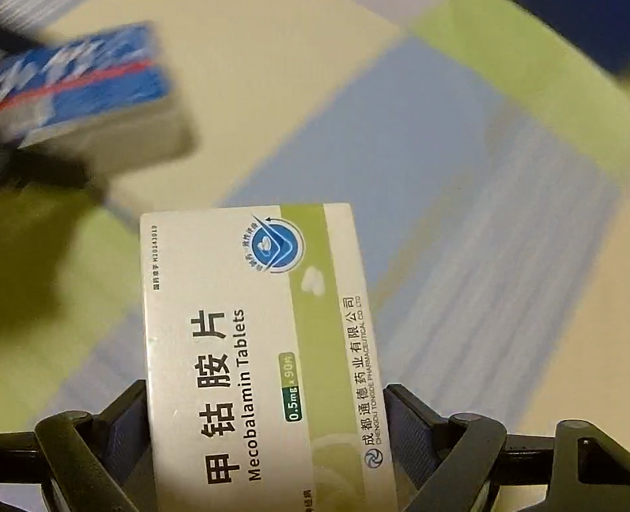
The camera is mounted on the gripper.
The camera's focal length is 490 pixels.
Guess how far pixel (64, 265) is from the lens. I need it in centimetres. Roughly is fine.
17 centimetres.
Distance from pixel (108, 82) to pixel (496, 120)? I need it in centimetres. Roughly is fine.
18 centimetres.
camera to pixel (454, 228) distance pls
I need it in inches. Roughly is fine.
8 inches.
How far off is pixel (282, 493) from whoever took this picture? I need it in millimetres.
110 millimetres.
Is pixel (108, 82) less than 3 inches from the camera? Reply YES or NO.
NO.
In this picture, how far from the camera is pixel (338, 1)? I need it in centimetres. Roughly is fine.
25 centimetres.
